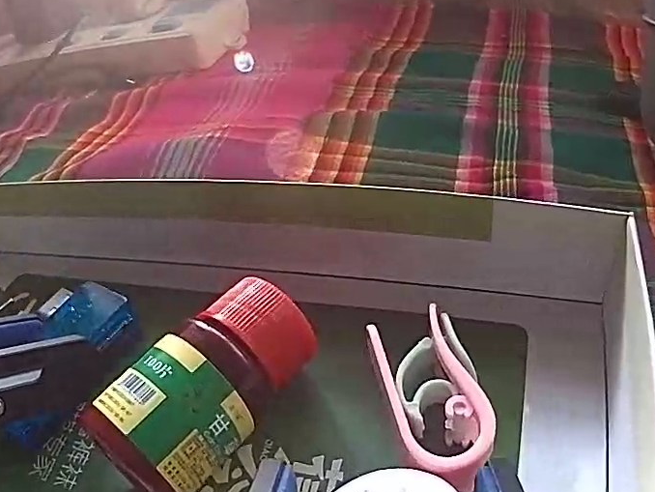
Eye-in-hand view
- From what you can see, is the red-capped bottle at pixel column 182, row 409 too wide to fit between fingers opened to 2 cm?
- yes
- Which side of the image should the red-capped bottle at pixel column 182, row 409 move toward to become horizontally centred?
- right
